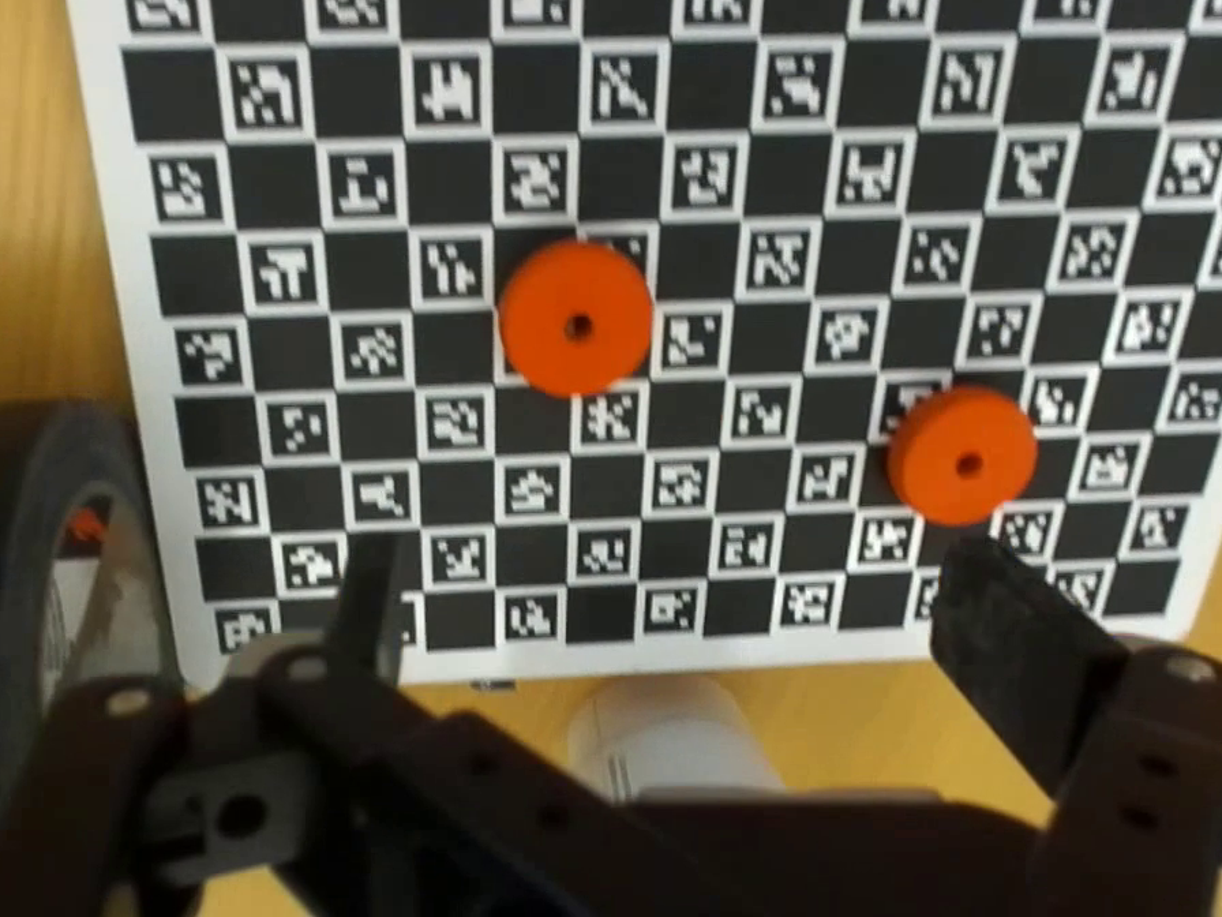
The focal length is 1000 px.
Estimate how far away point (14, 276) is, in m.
0.241
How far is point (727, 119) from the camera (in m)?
0.229
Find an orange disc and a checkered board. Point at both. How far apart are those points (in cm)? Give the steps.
Orange disc: pixel (573, 304), depth: about 23.5 cm
Checkered board: pixel (955, 157), depth: about 23.7 cm
Difference in the image plane: about 9.7 cm
Depth difference = 23.7 - 23.5 = 0.2 cm
Total distance = sqrt(difference in the image plane^2 + depth difference^2) = sqrt(9.7^2 + 0.2^2) = 9.7 cm
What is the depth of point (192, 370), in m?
0.245
